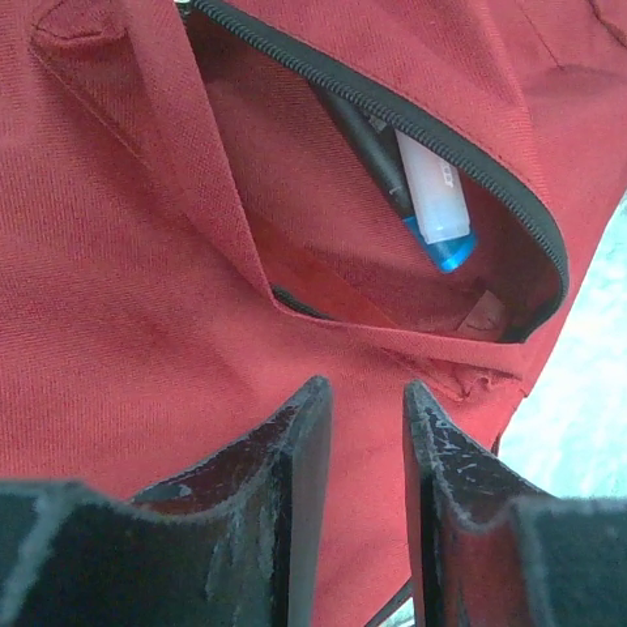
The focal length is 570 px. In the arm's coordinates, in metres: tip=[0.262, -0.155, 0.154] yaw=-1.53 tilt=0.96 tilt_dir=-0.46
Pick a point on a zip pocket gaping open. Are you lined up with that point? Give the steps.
Zip pocket gaping open: at (413, 263)
Going straight down, the gripper lands at: (238, 340)
Error right in the image ~ 0.073 m
Error up in the image ~ 0.033 m
Image right, in the arm's axes = (cos(yaw), sin(yaw)) = (cos(-1.53), sin(-1.53)) = (0.041, -0.999)
Image up, in the arm's axes = (-sin(yaw), cos(yaw)) = (0.999, 0.041)
Move = error right * image right + error up * image up = 0.073 * (0.041, -0.999) + 0.033 * (0.999, 0.041) = (0.036, -0.072) m
Target = tip + move = (0.262, -0.155) + (0.036, -0.072) = (0.298, -0.227) m
Length of the move = sqrt(0.036**2 + (-0.072)**2) = 0.080 m
Lined up (within 0.02 m)? 0.080 >= 0.02, so no
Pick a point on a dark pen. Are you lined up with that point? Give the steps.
Dark pen: at (367, 150)
Going straight down, the gripper lands at: (238, 340)
Error right in the image ~ 0.044 m
Error up in the image ~ 0.077 m
Image right, in the arm's axes = (cos(yaw), sin(yaw)) = (cos(-1.53), sin(-1.53)) = (0.041, -0.999)
Image up, in the arm's axes = (-sin(yaw), cos(yaw)) = (0.999, 0.041)
Move = error right * image right + error up * image up = 0.044 * (0.041, -0.999) + 0.077 * (0.999, 0.041) = (0.079, -0.041) m
Target = tip + move = (0.262, -0.155) + (0.079, -0.041) = (0.341, -0.196) m
Length of the move = sqrt(0.079**2 + (-0.041)**2) = 0.089 m
Lined up (within 0.02 m)? 0.089 >= 0.02, so no
